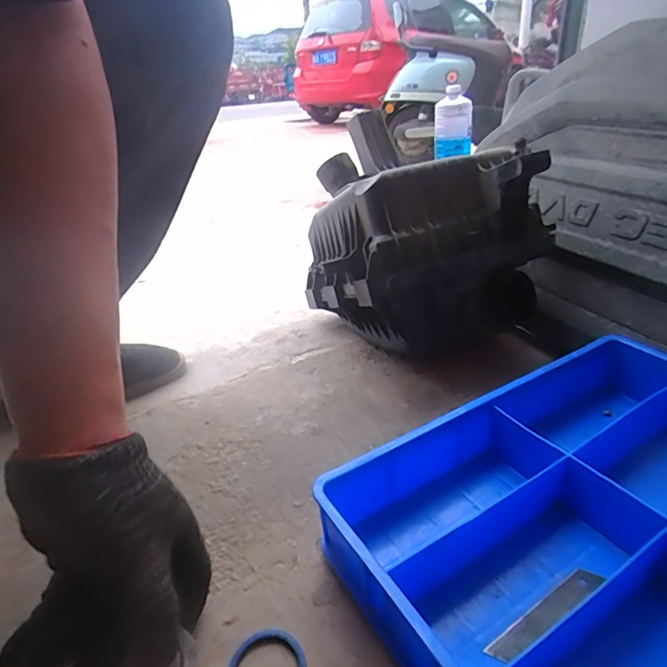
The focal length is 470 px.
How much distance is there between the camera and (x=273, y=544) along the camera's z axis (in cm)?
36.0

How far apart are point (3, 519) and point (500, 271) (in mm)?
514

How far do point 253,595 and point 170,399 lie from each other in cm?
26.2

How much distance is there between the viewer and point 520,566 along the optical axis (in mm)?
324

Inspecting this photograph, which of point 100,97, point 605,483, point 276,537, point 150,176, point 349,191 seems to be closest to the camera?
point 100,97

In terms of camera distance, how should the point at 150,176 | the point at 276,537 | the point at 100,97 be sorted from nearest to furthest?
the point at 100,97 → the point at 276,537 → the point at 150,176

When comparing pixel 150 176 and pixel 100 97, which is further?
pixel 150 176

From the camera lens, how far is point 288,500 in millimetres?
395

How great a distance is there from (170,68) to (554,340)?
0.481 m

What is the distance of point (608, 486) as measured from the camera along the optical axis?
32.4 centimetres

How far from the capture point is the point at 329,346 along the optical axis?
2.011 ft

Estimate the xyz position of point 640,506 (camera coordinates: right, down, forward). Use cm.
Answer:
(19.9, 11.2, 30.7)

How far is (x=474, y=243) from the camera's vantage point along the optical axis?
1.578 ft

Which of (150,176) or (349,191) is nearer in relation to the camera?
(150,176)

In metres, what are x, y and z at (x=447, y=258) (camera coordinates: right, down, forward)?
(0.114, -0.075, 0.474)

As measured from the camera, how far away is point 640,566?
289 millimetres

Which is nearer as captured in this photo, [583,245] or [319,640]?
[319,640]

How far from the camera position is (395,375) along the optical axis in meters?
0.542

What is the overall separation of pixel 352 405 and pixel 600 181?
0.358 metres

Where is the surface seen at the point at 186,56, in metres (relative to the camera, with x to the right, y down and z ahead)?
(-0.123, -0.232, 0.397)

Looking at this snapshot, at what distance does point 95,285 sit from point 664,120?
54.7 cm

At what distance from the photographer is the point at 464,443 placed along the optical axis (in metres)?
0.387

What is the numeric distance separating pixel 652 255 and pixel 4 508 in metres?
0.629
